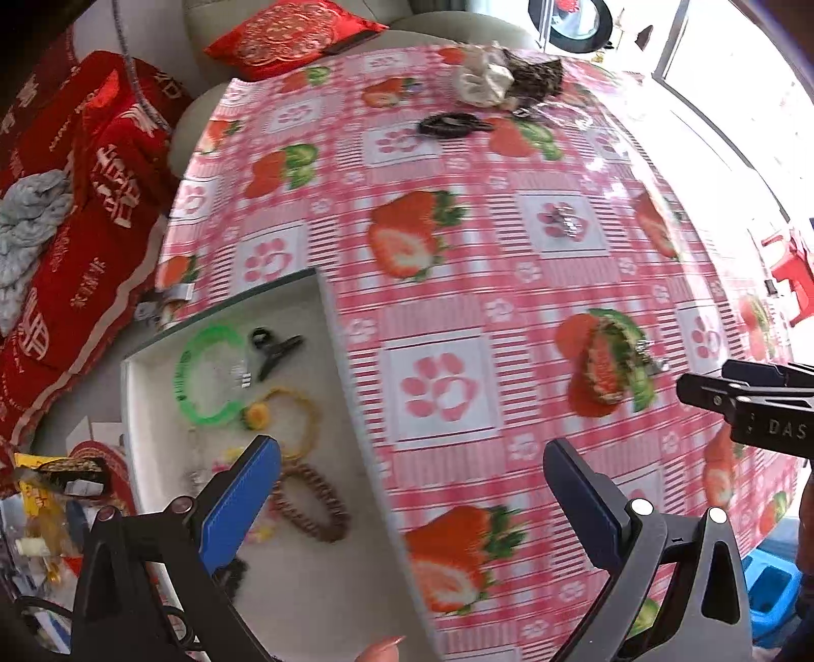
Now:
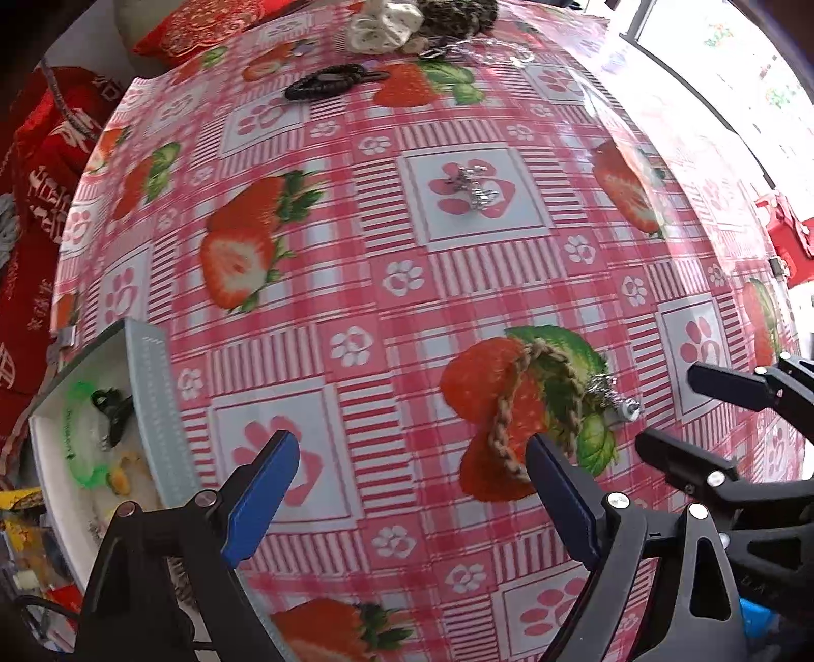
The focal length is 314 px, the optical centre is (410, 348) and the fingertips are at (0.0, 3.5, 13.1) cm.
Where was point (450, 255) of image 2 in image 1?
[554, 262]
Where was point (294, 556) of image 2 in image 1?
[445, 466]
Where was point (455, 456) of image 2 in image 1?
[564, 383]
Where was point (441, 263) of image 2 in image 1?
[549, 266]
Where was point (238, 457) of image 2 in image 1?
[407, 385]
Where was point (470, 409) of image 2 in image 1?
[572, 354]
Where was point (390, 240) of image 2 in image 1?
[517, 248]
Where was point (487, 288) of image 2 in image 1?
[576, 284]
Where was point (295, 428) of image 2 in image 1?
[459, 361]
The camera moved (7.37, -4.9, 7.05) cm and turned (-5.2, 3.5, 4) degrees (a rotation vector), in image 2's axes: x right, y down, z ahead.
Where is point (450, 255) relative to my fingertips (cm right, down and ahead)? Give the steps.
In image 1: (554, 262)
Lens distortion: too large to triangulate
Depth ≈ 14.9 cm
Right of the camera ≈ 2.0 cm
Down from the camera ≈ -4.6 cm
Offset = (right, down, depth) - fingertips = (2.0, -4.6, 14.9) - (0.0, 3.5, 13.1) = (2.0, -8.1, 1.8) cm
Would closing now pinch that exact spot? no
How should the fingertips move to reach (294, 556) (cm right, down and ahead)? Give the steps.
In image 1: (445, 466)
Lens distortion: too large to triangulate
Depth ≈ 12.6 cm
Right of the camera ≈ -5.9 cm
Down from the camera ≈ 10.6 cm
Offset = (right, down, depth) - fingertips = (-5.9, 10.6, 12.6) - (0.0, 3.5, 13.1) = (-5.9, 7.1, -0.5) cm
Would closing now pinch that exact spot? no
